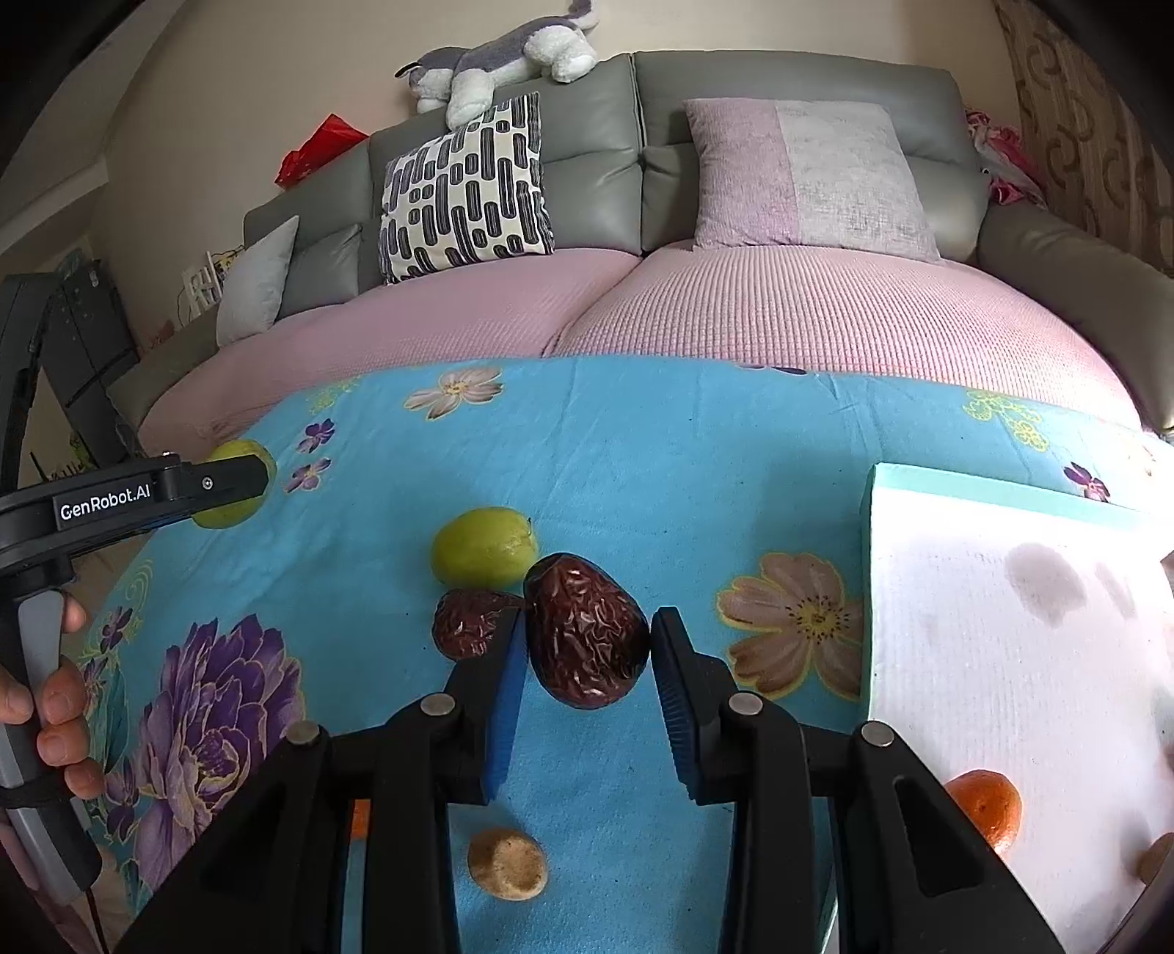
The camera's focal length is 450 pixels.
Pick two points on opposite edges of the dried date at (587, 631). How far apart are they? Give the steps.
True size ≈ 4.2 cm
Edges: (578, 556), (597, 709)
Apparent size = √((597 − 578)² + (709 − 556)²) = 154 px
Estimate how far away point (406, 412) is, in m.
0.344
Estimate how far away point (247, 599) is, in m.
0.219
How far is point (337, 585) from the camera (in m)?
0.218
